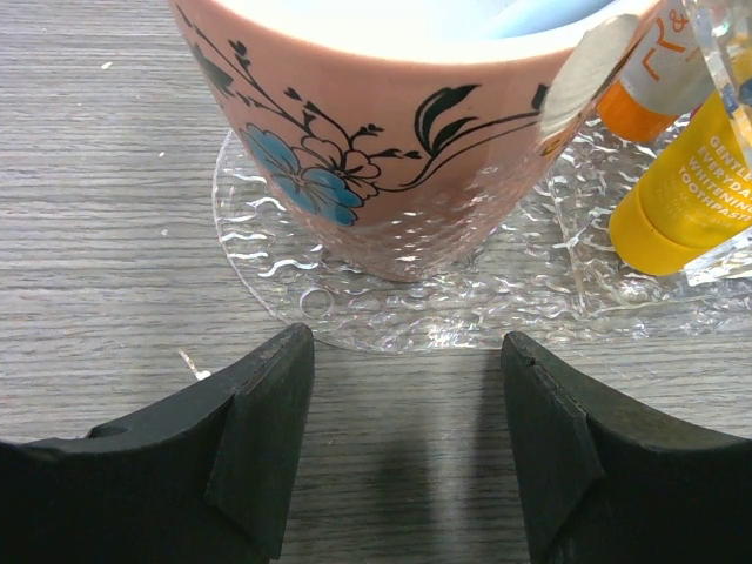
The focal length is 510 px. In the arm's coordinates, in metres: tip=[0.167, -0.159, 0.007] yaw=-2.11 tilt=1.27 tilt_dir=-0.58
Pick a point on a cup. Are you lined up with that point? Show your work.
Cup: at (404, 123)
Where the gripper would land if it went straight down: (403, 349)
Gap right in the picture: about -0.008 m
Gap up in the picture: about 0.004 m
Picture right, in the arm's axes = (cos(yaw), sin(yaw)) = (cos(-2.11), sin(-2.11)) = (-0.513, -0.858)
Picture up, in the arm's axes = (-sin(yaw), cos(yaw)) = (0.858, -0.513)
Move = gap right * picture right + gap up * picture up = -0.008 * (-0.513, -0.858) + 0.004 * (0.858, -0.513) = (0.008, 0.005) m
Target = tip + move = (0.167, -0.159) + (0.008, 0.005) = (0.175, -0.154) m
Length of the move = sqrt(0.008^2 + 0.005^2) = 0.009 m
Lined up (within 0.02 m)? 0.009 < 0.02, so yes
